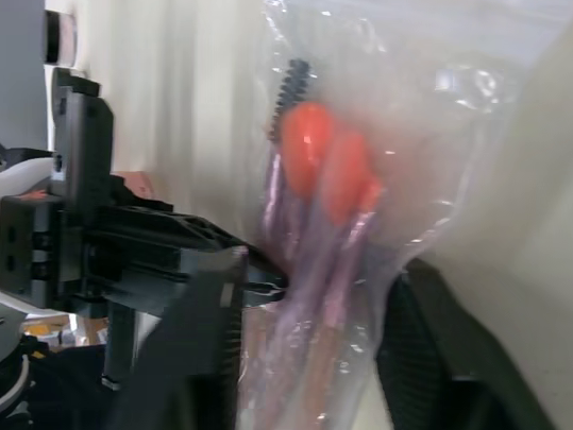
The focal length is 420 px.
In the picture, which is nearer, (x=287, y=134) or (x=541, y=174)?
(x=541, y=174)

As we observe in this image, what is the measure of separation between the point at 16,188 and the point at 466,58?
14.7 cm

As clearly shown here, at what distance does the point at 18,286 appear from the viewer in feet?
0.453

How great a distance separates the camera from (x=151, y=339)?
6.4 cm

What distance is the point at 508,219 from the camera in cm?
7.7

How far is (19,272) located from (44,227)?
0.066ft

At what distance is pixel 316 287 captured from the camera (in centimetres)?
9.9

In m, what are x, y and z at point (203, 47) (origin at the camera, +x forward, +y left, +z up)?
(0.178, 0.036, 0.072)

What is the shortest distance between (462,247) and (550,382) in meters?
0.027

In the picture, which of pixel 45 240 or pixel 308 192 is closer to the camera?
pixel 308 192

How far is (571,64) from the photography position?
68 mm

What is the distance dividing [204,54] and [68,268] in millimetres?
103

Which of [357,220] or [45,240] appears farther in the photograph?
[45,240]

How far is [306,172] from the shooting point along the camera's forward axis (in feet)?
0.329

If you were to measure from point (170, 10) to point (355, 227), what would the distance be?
17.0 centimetres

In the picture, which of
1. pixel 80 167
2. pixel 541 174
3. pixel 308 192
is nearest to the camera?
pixel 541 174

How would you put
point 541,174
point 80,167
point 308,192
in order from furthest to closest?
1. point 80,167
2. point 308,192
3. point 541,174

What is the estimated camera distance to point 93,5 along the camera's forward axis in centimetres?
33.7

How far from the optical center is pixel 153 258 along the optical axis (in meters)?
0.129

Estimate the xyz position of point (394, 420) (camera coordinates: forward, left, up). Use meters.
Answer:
(0.078, -0.020, -0.038)

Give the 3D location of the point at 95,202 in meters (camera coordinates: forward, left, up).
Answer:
(0.140, 0.065, 0.004)

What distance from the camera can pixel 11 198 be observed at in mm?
139

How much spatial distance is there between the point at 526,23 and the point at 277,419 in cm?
10.8
